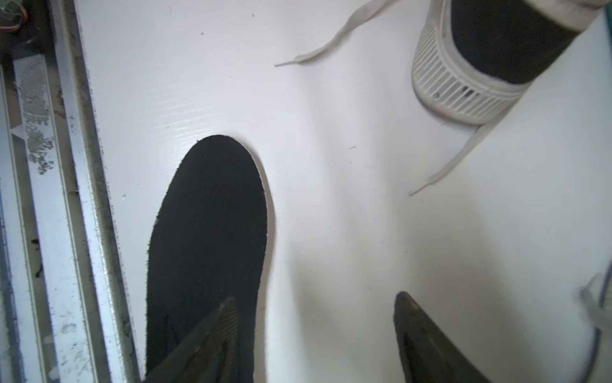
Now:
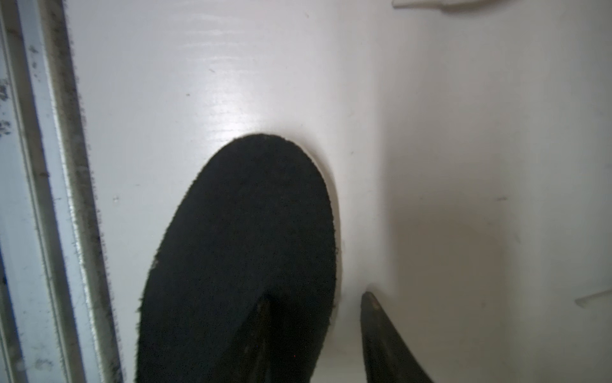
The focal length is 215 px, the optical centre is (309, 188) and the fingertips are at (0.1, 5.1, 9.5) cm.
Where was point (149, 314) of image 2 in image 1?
[154, 255]
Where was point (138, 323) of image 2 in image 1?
[147, 260]
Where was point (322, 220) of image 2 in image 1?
[257, 190]
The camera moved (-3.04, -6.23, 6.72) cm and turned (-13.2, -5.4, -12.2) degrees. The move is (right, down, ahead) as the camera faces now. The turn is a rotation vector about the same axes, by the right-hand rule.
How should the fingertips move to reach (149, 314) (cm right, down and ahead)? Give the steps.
In image 1: (154, 255)
Lens distortion: small
Corrected for the turn = (154, 255) rotated by (13.2, 5.4, 12.2) degrees = (182, 173)
Parallax in y = 173 - 314 = -141 px
Pixels from centre = 173 - 188 = -15 px
Depth = (focal length · move down - pixels from centre · move ahead) / parallax = (215 · (-6.23) - (-15) · 6.72) / (-141) = (-1339.45 - (-100.8)) / (-141) = -1238.65 / (-141) = 8.8 cm
Right of the camera ≈ -6.6 cm
Down from the camera ≈ 4.8 cm
Offset = (right, down, depth) - fingertips = (-6.6, 4.8, 8.8) - (0.1, 5.1, 9.5) = (-6.7, -0.3, -0.7) cm
If I closed now, would that point be between the fingertips? no
